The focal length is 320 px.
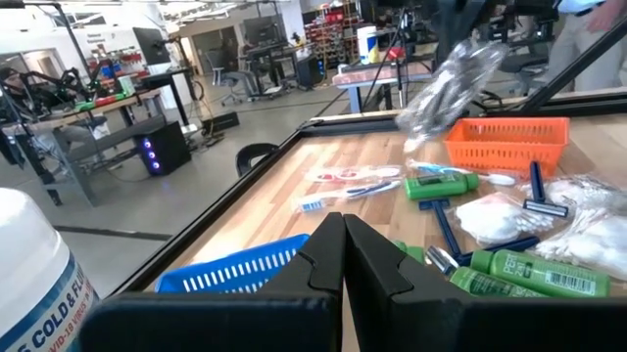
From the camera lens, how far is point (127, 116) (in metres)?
3.530

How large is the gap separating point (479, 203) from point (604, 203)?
12.0 cm

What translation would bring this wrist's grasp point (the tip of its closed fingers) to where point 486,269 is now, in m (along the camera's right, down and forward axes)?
(0.151, 0.067, 0.188)

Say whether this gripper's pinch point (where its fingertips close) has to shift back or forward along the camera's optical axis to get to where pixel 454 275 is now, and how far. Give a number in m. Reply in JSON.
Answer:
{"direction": "forward", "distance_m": 0.185}

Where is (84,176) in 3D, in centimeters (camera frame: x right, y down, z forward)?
(-231.6, -2.0, 315.1)

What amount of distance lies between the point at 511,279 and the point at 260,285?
0.238 m

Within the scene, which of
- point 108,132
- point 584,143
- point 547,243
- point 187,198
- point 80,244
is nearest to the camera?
point 547,243

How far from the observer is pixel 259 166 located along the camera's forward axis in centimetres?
66.7

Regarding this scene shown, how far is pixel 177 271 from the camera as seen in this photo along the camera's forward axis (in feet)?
1.024

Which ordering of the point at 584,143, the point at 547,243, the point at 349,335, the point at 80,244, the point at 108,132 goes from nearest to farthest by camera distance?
the point at 349,335
the point at 547,243
the point at 584,143
the point at 80,244
the point at 108,132

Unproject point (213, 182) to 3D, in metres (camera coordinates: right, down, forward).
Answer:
(-0.993, 0.037, 3.077)

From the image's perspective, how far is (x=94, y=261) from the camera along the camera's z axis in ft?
7.155

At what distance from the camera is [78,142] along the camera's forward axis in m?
3.270

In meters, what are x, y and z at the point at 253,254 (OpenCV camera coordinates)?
(-0.063, 0.078, 0.324)

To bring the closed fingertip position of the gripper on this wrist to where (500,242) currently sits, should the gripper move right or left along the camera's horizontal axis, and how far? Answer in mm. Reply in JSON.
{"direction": "right", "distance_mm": 189}

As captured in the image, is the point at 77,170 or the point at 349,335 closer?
the point at 349,335

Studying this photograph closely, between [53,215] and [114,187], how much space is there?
60.6cm

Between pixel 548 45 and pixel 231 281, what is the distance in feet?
6.027

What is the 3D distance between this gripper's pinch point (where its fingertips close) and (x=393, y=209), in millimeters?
354

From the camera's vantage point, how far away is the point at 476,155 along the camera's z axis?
477 mm

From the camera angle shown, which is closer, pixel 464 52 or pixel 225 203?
pixel 464 52

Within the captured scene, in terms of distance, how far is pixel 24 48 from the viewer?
11.529 feet

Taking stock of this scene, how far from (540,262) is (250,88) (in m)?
5.531

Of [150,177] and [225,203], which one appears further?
[150,177]

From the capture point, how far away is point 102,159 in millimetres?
3585

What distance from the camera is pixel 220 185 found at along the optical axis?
299.4 centimetres

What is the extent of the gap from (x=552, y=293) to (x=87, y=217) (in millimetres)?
3499
